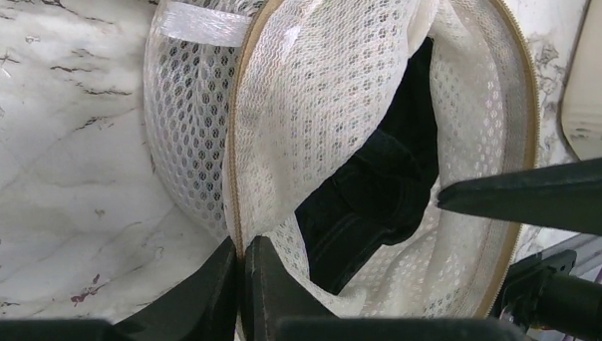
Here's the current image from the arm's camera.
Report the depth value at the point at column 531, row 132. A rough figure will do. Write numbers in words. twenty-one centimetres
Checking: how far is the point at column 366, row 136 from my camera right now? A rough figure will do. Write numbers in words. thirteen centimetres
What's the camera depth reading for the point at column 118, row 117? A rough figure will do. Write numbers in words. seventeen centimetres
